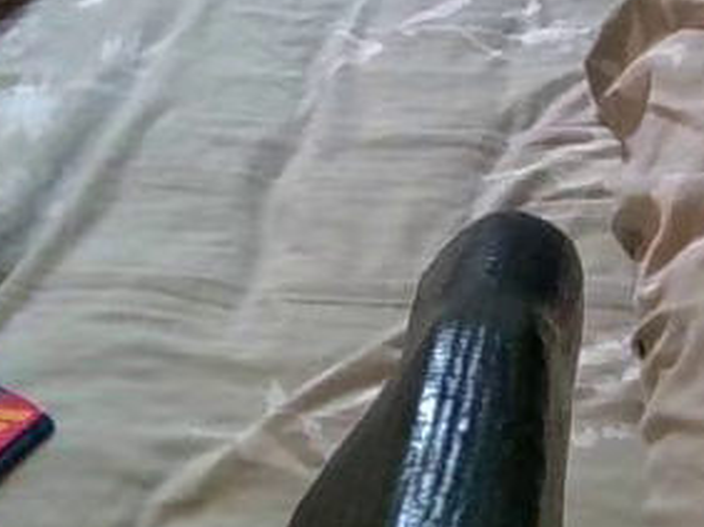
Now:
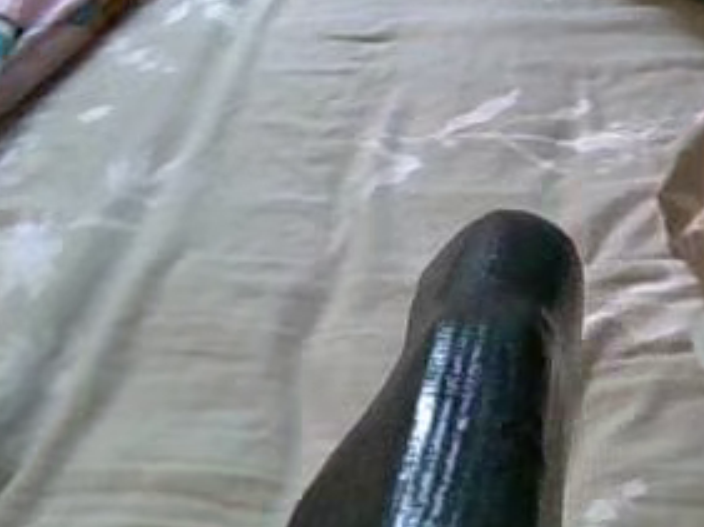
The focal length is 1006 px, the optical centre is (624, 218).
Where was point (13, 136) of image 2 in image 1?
[15, 17]
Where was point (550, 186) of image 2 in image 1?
[497, 69]
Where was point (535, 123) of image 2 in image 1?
[488, 19]
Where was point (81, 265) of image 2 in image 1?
[74, 119]
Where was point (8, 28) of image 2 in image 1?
out of view
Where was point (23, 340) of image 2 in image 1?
[22, 172]
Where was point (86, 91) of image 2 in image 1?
out of view
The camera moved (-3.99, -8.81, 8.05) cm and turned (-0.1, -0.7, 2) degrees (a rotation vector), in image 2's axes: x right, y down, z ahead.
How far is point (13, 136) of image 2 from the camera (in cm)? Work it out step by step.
In image 1: (15, 17)
Lens distortion: small
Without the rotation = (15, 17) rotated by (0.1, 0.7, -2) degrees = (25, 38)
Disparity in y = 38 − 136 = -98 px
Pixels from centre = 38 − 218 = -180 px
Depth = (focal length × move down − pixels from centre × move ahead) / disparity = (1006 × (-8.81) − (-180) × 8.05) / (-98) = (-8862.86 − (-1449)) / (-98) = -7413.86 / (-98) = 75.7 cm
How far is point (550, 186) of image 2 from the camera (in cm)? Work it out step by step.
In image 1: (497, 69)
Lens distortion: small
Without the rotation = (497, 69) rotated by (0.1, 0.7, -2) degrees = (504, 72)
Disparity in y = 72 − 186 = -114 px
Pixels from centre = 72 − 218 = -146 px
Depth = (focal length × move down − pixels from centre × move ahead) / disparity = (1006 × (-8.81) − (-146) × 8.05) / (-114) = (-8862.86 − (-1175.3)) / (-114) = -7687.56 / (-114) = 67.4 cm
